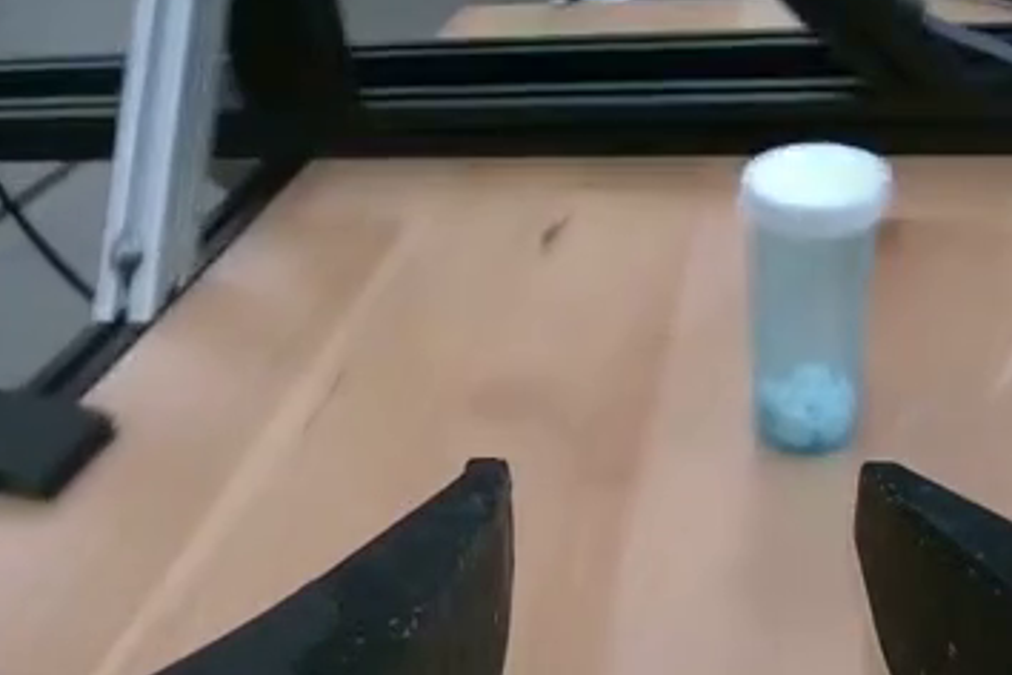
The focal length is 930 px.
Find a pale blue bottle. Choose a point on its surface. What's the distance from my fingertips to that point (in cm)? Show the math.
Where the fingertips would meet: pixel (702, 493), depth ≈ 10.9 cm
Pale blue bottle: pixel (819, 184), depth ≈ 16.8 cm
Ahead = object depth - fingertip depth = 16.8 - 10.9 = 5.9 cm
Right of the fingertips ≈ 2.7 cm
Down from the fingertips ≈ -4.6 cm
Straight-line distance = √(ahead² + right² + down²) = √(5.9² + 2.7² + (-4.6)²) = 8.0 cm
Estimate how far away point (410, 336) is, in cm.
24.7
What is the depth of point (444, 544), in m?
0.082
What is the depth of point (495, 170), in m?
0.324
